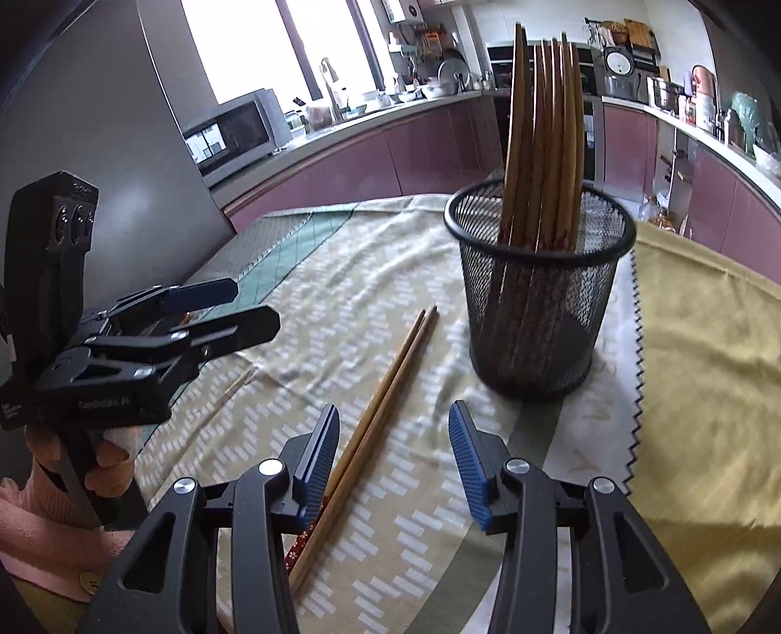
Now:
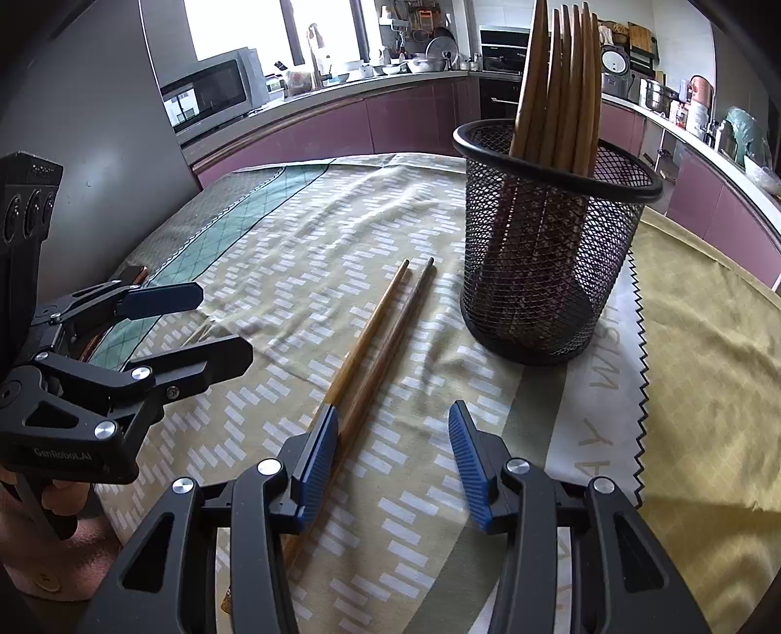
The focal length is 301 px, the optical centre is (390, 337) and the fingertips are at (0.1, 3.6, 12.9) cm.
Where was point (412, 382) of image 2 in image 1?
[425, 420]
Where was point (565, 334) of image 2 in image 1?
[556, 374]
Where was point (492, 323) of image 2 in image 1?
[494, 365]
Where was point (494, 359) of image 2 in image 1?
[496, 398]
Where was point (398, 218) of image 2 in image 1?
[416, 266]
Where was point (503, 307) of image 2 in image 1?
[502, 352]
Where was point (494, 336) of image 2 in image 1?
[496, 377]
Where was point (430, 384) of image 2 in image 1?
[440, 421]
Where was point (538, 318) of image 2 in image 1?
[531, 361]
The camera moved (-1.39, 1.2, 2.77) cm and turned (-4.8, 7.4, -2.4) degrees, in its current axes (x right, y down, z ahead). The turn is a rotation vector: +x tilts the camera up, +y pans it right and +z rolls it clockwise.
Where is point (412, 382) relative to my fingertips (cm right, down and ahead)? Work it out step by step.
Match in image 1: (425, 420)
Lens distortion: small
Corrected for the turn = (425, 420) rotated by (4.8, -7.4, 2.4) degrees = (383, 394)
Parallax in x = 383 − 412 = -29 px
Pixels from centre = 383 − 390 = -7 px
Depth = (focal length × move right − pixels from centre × move ahead) ÷ parallax = (301 × (-1.39) − (-7) × 2.77) ÷ (-29) = (-418.39 − (-19.39)) ÷ (-29) = -399 ÷ (-29) = 13.8 cm
Right of the camera = (x − centre x) × depth ÷ focal length = (412 − 390) × 13.8 ÷ 301 = 1.0 cm
Down from the camera = (y − centre y) × depth ÷ focal length = (382 − 337) × 13.8 ÷ 301 = 2.1 cm
Offset = (right, down, depth) − fingertips = (1.0, 2.1, 13.8) − (0.1, 3.6, 12.9) = (0.9, -1.5, 0.9) cm
If I closed now, would that point be between the fingertips? maybe
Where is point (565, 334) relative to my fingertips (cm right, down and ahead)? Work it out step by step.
Match in image 1: (556, 374)
Lens distortion: large, but it has little effect on this depth
Corrected for the turn = (556, 374) rotated by (4.8, -7.4, 2.4) degrees = (506, 353)
Parallax in x = 506 − 565 = -59 px
Pixels from centre = 506 − 390 = 116 px
Depth = (focal length × move right − pixels from centre × move ahead) ÷ parallax = (301 × (-1.39) − 116 × 2.77) ÷ (-59) = (-418.39 − 321.32) ÷ (-59) = -739.71 ÷ (-59) = 12.5 cm
Right of the camera ≈ 8.3 cm
Down from the camera ≈ -0.1 cm
Offset = (right, down, depth) − fingertips = (8.3, -0.1, 12.5) − (0.1, 3.6, 12.9) = (8.2, -3.7, -0.4) cm
If I closed now, would that point be between the fingertips? no
